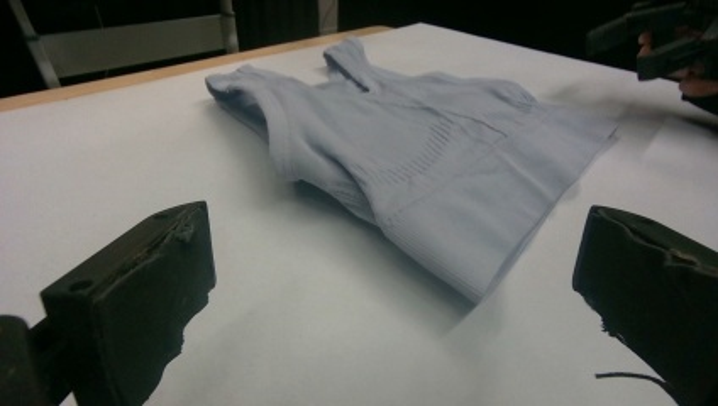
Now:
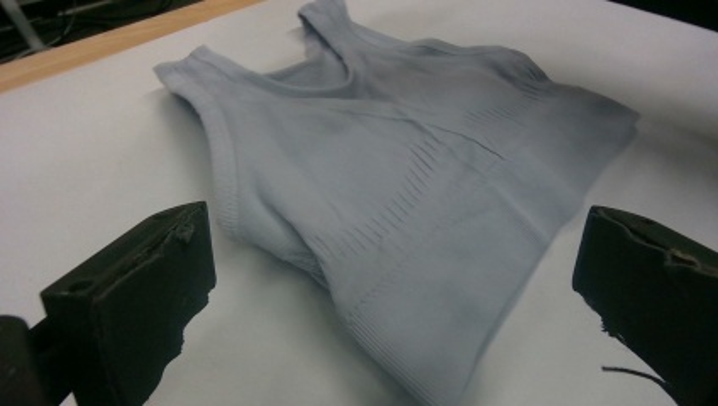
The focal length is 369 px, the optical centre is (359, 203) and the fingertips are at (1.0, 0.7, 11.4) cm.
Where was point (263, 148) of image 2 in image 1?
[308, 113]
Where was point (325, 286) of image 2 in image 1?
[363, 216]
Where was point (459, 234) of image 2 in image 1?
[476, 182]
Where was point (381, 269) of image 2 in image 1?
[413, 195]
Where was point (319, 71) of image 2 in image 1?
[343, 89]
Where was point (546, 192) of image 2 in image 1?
[546, 165]
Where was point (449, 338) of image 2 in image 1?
[475, 248]
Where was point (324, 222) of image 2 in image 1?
[362, 161]
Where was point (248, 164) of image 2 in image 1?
[297, 121]
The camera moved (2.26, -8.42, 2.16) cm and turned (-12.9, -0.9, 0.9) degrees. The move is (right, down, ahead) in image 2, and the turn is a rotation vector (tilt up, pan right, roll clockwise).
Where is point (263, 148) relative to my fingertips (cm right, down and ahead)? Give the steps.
In image 1: (308, 113)
Lens distortion: small
With the camera's turn undone = (308, 113) rotated by (12.9, 0.9, -0.9) degrees = (308, 19)
Disparity in y = 19 - 148 = -129 px
Pixels from centre = 19 - 203 = -184 px
Depth = (focal length * move down - pixels from centre * move ahead) / disparity = (369 * (-8.42) - (-184) * 2.16) / (-129) = (-3106.98 - (-397.44)) / (-129) = -2709.54 / (-129) = 21.0 cm
Right of the camera = (x - centre x) * depth / focal length = (263 - 359) * 21.0 / 369 = -5.5 cm
Down from the camera = (y - centre y) * depth / focal length = (148 - 203) * 21.0 / 369 = -3.1 cm
Offset = (right, down, depth) - fingertips = (-5.5, -3.1, 21.0) - (1.0, 0.7, 11.4) = (-6.5, -3.8, 9.6) cm
Is that point where the fingertips would close? no
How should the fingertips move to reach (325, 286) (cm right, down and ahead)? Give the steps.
In image 1: (363, 216)
Lens distortion: small
With the camera's turn undone = (363, 216) rotated by (12.9, 0.9, -0.9) degrees = (368, 132)
Disparity in y = 132 - 286 = -154 px
Pixels from centre = 132 - 203 = -71 px
Depth = (focal length * move down - pixels from centre * move ahead) / disparity = (369 * (-8.42) - (-71) * 2.16) / (-154) = (-3106.98 - (-153.36)) / (-154) = -2953.62 / (-154) = 19.2 cm
Right of the camera = (x - centre x) * depth / focal length = (325 - 359) * 19.2 / 369 = -1.8 cm
Down from the camera = (y - centre y) * depth / focal length = (286 - 203) * 19.2 / 369 = 4.3 cm
Offset = (right, down, depth) - fingertips = (-1.8, 4.3, 19.2) - (1.0, 0.7, 11.4) = (-2.8, 3.6, 7.8) cm
Is that point where the fingertips would close? no
